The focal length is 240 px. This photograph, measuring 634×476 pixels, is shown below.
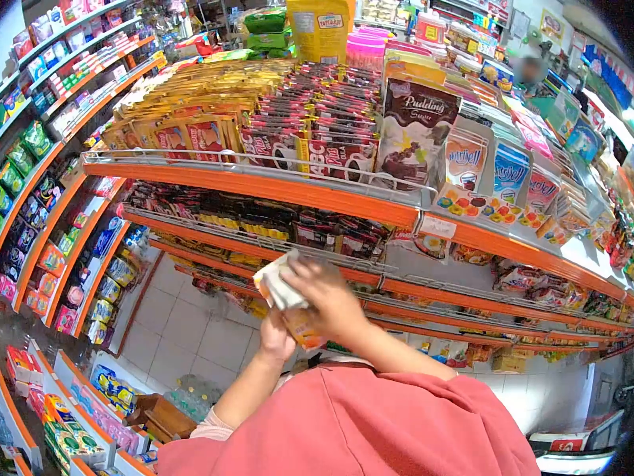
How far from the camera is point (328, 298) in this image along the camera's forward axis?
0.346m

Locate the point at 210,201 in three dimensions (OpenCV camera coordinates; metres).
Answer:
(-0.259, -0.091, 0.552)

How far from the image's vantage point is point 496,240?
328mm

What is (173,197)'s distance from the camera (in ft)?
1.871

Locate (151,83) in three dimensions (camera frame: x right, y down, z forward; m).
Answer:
(-0.483, -0.472, 0.493)

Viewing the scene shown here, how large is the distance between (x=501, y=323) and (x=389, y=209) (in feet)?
2.501

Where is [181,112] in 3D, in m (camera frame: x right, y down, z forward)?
(-0.239, -0.228, 0.345)

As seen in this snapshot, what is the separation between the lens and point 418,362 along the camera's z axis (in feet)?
1.128

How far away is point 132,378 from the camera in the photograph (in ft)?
3.501

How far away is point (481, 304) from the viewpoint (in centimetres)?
59.1

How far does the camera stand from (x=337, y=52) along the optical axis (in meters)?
0.494

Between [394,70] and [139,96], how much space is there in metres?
0.631

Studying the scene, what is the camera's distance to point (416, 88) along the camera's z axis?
0.740 feet

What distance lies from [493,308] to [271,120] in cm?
76.7

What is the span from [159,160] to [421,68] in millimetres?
502

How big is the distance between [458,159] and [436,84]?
0.125 meters

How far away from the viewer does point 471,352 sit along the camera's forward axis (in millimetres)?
1114

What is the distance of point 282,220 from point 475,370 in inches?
59.32
